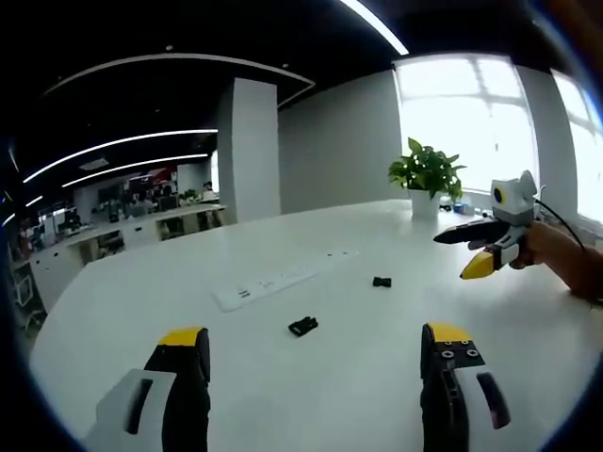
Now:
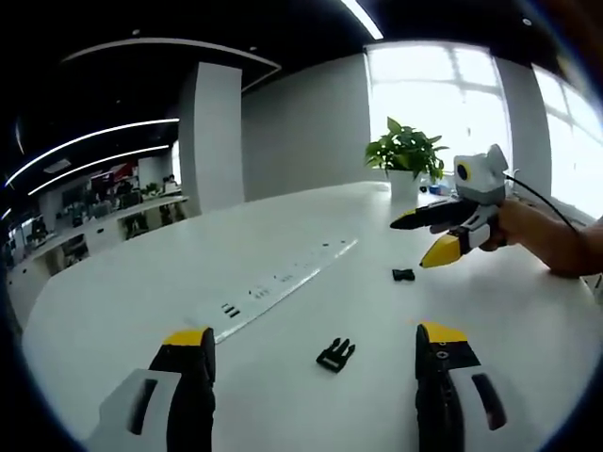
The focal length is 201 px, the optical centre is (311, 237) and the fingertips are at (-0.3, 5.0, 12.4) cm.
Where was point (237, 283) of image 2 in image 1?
[249, 283]
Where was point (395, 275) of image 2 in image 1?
[375, 282]
